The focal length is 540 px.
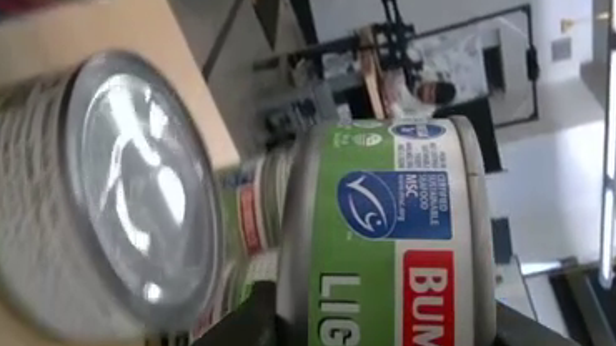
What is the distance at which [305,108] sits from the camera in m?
3.529

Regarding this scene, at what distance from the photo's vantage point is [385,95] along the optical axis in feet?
11.459

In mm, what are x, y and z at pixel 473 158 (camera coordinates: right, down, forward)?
(27, -2, 88)

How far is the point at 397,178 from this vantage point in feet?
0.280

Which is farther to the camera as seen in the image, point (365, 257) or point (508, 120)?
point (508, 120)

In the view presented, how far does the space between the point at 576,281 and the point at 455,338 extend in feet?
16.197

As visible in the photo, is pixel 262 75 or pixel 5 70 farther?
pixel 262 75

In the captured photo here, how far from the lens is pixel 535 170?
166.35 inches

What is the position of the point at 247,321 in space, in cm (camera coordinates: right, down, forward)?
(-1.0, 2.4, 8.4)

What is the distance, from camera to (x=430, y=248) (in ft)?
0.261

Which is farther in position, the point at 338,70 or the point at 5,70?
the point at 338,70

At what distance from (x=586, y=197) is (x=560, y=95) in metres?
0.871

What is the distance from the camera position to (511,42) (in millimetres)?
3826

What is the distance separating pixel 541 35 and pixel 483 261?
4354 millimetres

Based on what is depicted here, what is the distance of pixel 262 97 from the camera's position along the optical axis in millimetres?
3538

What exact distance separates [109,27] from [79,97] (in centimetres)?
11.0

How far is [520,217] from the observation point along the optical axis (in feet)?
14.424

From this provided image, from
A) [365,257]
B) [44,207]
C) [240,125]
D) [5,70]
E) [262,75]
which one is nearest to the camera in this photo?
[365,257]

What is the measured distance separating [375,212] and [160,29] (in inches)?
10.11

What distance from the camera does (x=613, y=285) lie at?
4298 millimetres

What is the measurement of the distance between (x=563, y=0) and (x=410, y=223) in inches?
172.36

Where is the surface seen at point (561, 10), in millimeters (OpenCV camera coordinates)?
(1809, -1152, 3904)

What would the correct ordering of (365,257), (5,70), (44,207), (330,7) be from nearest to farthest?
1. (365,257)
2. (44,207)
3. (5,70)
4. (330,7)
